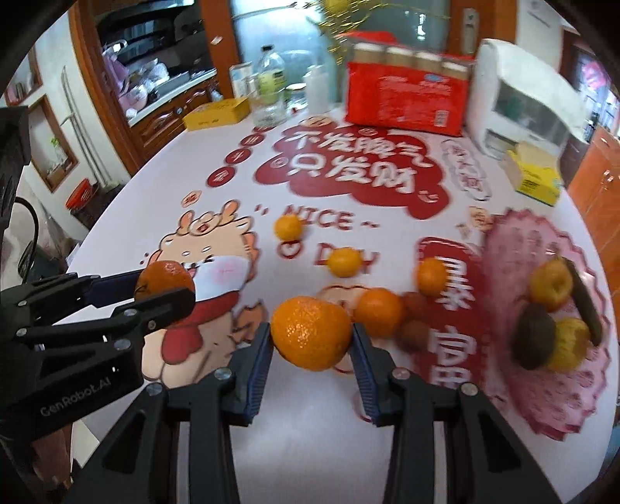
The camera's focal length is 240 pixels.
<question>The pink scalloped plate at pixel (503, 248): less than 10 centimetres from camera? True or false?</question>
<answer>false</answer>
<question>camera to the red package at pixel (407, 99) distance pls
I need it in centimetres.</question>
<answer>Around 36.9 centimetres.</answer>
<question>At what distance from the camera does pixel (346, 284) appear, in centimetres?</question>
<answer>The camera is 24.6 centimetres from pixel (346, 284).</answer>
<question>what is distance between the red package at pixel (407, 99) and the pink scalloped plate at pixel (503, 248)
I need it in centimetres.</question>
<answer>36.4 centimetres or so.</answer>
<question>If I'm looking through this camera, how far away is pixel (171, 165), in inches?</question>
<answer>17.1 inches or so.</answer>
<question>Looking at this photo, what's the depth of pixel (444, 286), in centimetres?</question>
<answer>Around 21.0 centimetres.</answer>
